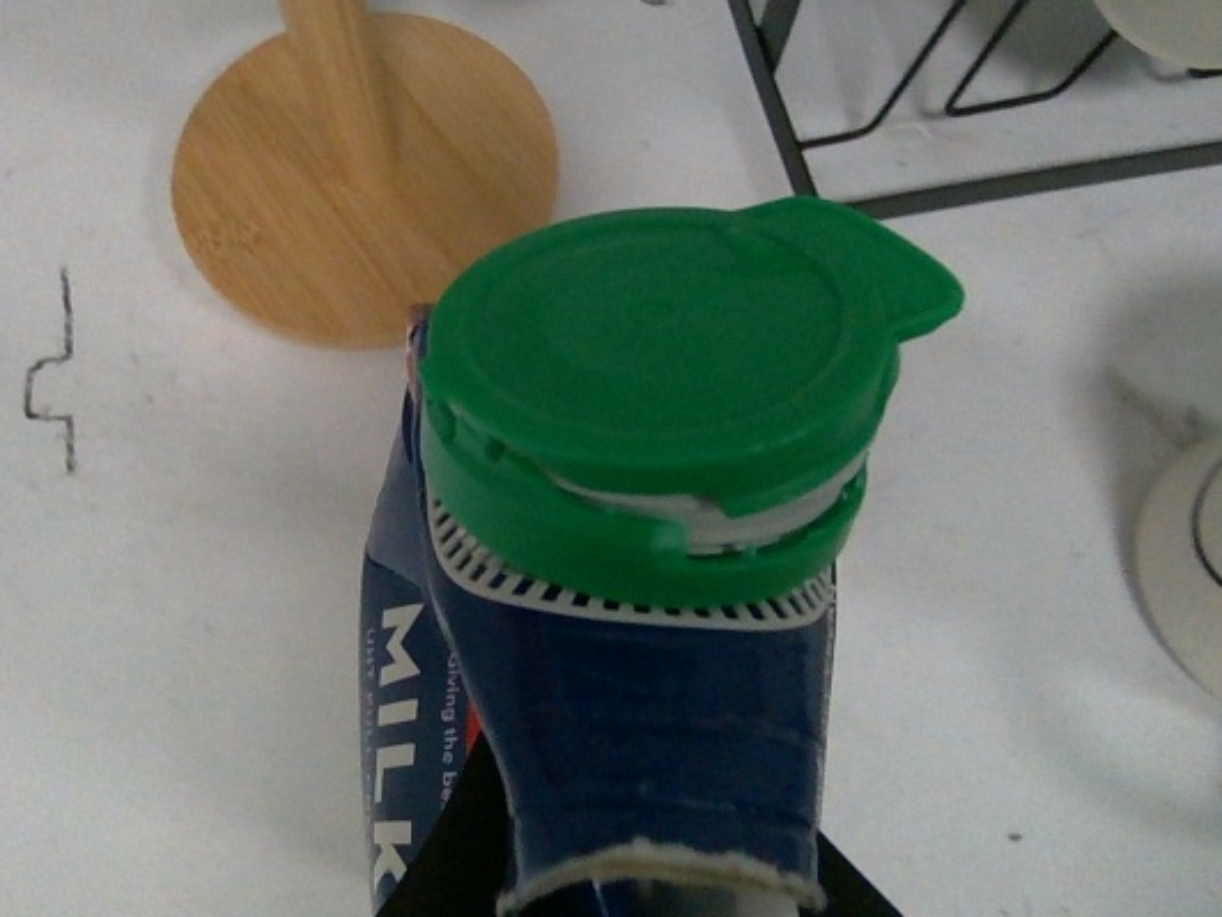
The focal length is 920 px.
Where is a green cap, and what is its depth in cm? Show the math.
Pixel: (637, 352)
Edge pixels: (426, 412), (888, 398)
Size in the image = sqrt((888 - 426)^2 + (412 - 398)^2) = 462 px
True size ≈ 3.4 cm
Depth = focal length * true size / size in the image = 920 * 3.4 / 462 = 6.8 cm
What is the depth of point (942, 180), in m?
0.298
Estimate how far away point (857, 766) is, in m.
0.238
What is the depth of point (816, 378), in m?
0.064
